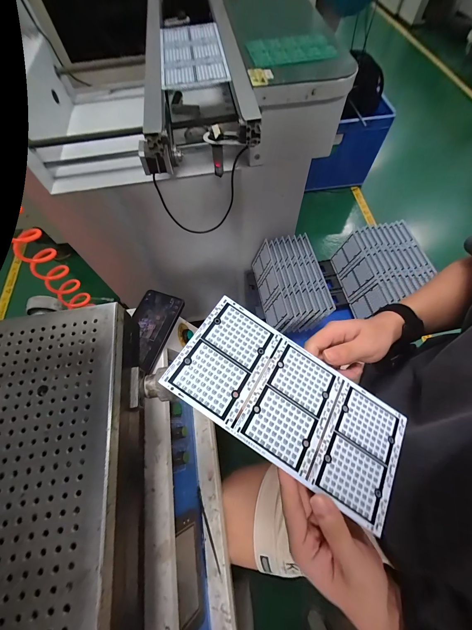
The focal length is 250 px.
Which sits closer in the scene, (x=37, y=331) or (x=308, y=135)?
(x=37, y=331)

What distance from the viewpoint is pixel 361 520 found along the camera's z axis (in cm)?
22.7

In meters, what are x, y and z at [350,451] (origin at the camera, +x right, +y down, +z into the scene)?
(0.113, 0.136, 0.249)

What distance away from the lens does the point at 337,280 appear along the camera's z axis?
2.433ft

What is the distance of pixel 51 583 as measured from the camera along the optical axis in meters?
0.162

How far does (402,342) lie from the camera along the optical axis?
335 millimetres

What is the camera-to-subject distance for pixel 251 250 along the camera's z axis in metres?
0.769

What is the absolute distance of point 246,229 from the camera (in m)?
0.688

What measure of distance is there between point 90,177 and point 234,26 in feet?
1.355

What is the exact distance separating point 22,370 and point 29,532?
12.4 cm

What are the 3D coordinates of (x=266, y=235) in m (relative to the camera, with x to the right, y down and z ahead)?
(0.086, -0.227, 0.716)

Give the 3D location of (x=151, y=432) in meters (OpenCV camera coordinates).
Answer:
(-0.125, 0.173, 0.369)

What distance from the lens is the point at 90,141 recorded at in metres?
0.509

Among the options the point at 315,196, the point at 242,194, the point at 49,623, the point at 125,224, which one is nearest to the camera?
the point at 49,623

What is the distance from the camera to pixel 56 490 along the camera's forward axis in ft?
0.606

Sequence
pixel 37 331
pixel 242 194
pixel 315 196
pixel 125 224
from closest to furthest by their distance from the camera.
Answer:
pixel 37 331, pixel 242 194, pixel 125 224, pixel 315 196

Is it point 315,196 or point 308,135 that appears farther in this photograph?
point 315,196

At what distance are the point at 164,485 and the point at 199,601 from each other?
0.207 metres

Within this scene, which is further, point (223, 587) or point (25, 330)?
point (223, 587)

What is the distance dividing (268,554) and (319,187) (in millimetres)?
1671

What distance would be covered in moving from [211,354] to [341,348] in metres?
0.148

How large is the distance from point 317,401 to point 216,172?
1.358 ft

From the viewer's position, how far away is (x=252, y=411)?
0.797 feet
